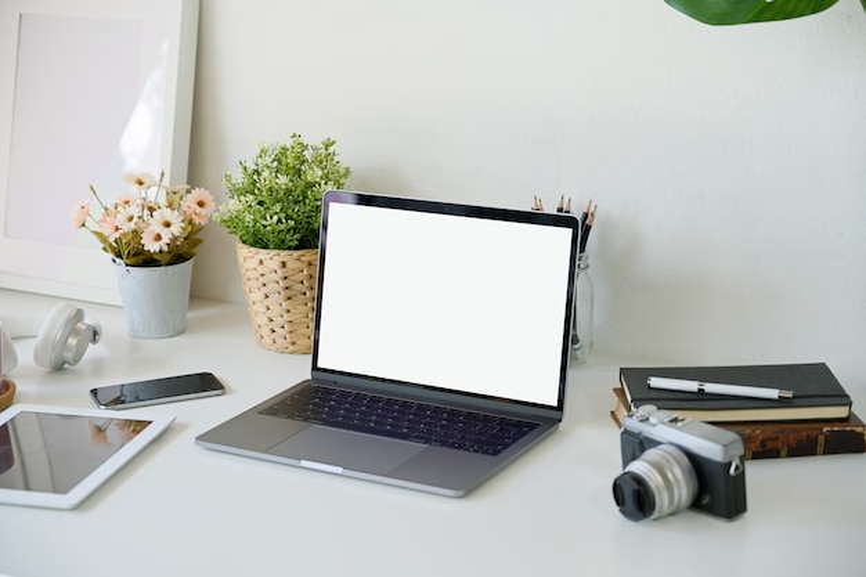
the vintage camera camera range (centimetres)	144
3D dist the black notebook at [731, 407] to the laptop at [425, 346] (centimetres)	30
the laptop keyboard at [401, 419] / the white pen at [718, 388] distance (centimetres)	29
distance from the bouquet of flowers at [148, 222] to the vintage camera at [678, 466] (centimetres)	66
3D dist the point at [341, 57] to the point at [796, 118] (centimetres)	49
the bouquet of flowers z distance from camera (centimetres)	182
